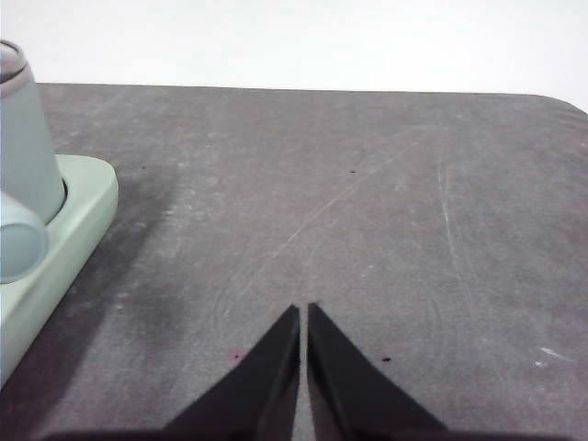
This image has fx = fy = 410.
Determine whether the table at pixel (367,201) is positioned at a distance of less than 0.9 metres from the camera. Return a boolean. True
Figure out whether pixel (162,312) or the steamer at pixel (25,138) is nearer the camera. The steamer at pixel (25,138).
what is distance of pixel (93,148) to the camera About 48 centimetres.
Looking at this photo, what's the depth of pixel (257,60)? About 68 centimetres.
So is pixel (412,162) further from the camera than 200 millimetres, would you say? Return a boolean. True
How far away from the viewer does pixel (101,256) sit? About 32 centimetres.
